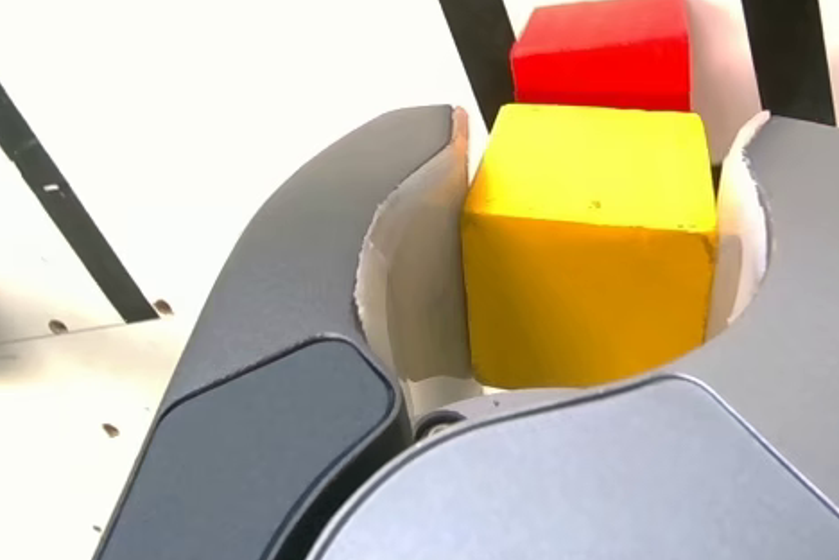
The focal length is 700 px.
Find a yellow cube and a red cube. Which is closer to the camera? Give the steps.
Yellow cube: pixel (588, 209), depth ≈ 10.8 cm
Red cube: pixel (617, 52), depth ≈ 15.5 cm
Compare the depths: 10.8 < 15.5
Closer: yellow cube
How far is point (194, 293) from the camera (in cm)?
28.7
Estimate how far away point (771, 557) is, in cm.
4.9
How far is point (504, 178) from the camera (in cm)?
11.5
